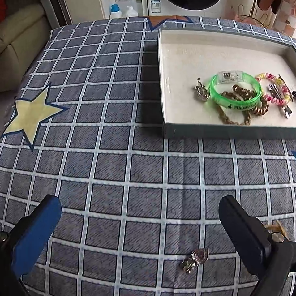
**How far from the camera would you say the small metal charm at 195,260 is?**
169mm

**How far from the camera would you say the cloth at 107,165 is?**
226mm

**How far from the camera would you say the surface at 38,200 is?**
209mm

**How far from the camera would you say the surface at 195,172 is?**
216mm

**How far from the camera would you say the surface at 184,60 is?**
297mm

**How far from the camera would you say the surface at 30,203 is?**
208mm

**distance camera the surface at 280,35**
340mm

